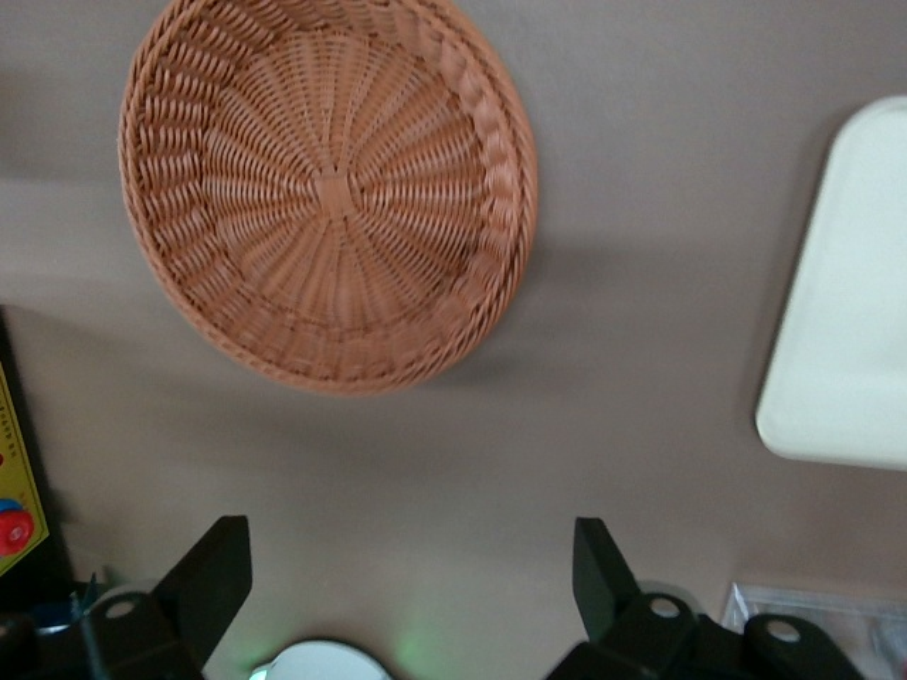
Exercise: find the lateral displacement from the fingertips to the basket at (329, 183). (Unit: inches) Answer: Left by 3.2 in.
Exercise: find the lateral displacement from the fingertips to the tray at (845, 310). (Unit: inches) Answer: Right by 12.0 in.
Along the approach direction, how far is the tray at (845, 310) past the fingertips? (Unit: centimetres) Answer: Approx. 25.5 cm.
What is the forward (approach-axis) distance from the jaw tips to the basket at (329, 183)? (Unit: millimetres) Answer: Approx. 274 mm.
